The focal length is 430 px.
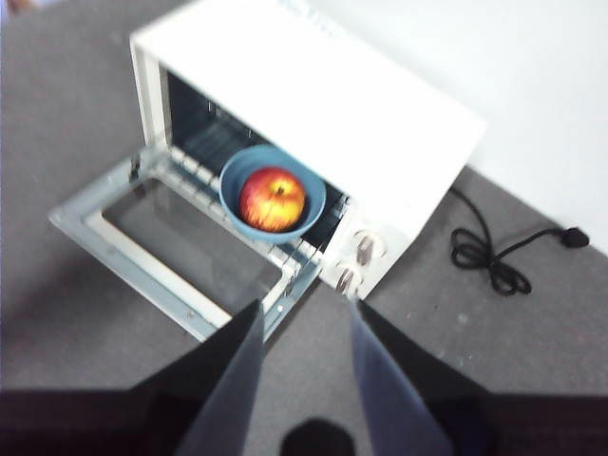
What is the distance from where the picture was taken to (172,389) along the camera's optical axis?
7.8 centimetres

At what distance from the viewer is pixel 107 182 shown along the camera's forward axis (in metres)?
0.55

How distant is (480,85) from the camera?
0.64 m

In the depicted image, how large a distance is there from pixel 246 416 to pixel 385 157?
1.241 feet

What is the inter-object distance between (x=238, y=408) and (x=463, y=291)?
59.4 centimetres

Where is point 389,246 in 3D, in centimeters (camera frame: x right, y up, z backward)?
(7.9, -2.0, -42.9)

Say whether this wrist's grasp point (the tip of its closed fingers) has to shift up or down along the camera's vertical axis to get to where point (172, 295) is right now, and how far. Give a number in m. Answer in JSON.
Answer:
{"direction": "down", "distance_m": 0.053}

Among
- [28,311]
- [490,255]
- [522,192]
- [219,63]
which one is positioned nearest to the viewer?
[219,63]

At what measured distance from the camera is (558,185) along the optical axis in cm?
68.6

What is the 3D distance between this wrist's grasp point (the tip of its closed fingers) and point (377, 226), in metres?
0.29

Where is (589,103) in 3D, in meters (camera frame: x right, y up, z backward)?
(0.370, 0.165, -0.572)

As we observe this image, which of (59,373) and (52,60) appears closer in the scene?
(59,373)

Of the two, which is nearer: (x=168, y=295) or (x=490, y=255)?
(x=168, y=295)

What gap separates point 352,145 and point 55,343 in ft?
1.27

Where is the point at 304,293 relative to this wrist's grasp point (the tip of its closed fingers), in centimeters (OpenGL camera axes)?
(-0.9, -6.3, -43.6)

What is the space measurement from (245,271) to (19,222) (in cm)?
28.3

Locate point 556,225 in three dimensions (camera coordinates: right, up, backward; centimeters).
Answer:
(41.6, 0.2, -73.3)

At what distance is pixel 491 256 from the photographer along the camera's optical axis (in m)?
0.63

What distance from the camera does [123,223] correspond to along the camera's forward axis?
1.847 feet

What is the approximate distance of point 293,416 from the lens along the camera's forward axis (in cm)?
49.0

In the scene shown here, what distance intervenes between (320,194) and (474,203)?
34.7 cm

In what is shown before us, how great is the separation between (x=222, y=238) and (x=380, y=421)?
514 mm

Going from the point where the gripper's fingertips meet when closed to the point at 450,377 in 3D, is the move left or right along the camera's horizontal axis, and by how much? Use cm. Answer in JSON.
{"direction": "right", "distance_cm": 2.8}

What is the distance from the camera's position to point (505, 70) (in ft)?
1.99

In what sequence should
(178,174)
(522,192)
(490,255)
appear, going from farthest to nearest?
(522,192) > (490,255) > (178,174)

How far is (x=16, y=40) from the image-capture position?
68.0 centimetres

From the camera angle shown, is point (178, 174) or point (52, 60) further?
point (52, 60)
